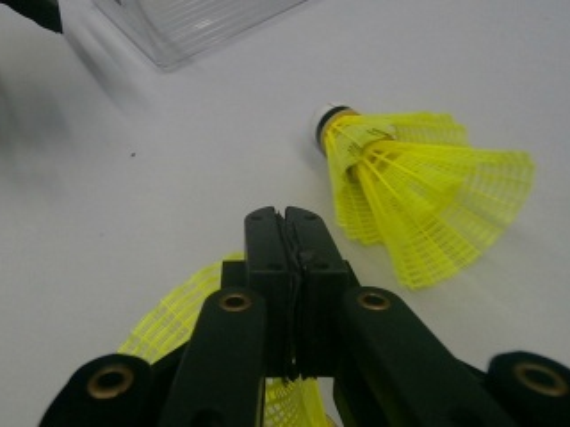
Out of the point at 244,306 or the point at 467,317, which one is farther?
the point at 467,317

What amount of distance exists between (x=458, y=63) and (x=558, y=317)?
175 mm

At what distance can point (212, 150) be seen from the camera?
231 millimetres

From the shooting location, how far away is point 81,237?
197 mm

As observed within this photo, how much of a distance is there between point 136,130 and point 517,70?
0.25 meters

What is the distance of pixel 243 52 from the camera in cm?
29.1

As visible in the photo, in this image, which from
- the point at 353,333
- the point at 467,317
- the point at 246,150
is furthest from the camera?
the point at 246,150

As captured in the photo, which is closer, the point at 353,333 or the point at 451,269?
the point at 353,333

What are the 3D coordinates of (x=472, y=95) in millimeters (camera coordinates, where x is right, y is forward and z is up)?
(115, 250, 73)

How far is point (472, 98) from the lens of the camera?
249 mm

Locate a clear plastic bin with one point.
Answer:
[198,22]

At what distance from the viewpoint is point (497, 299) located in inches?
6.83

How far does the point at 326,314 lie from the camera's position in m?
0.08

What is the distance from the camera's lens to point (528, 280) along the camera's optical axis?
0.18 metres

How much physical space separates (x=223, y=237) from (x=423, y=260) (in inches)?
3.74

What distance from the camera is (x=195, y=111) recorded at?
25.3 cm

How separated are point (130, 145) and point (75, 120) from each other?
54 millimetres

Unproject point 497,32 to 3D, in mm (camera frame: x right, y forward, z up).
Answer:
(149, 288, 128)
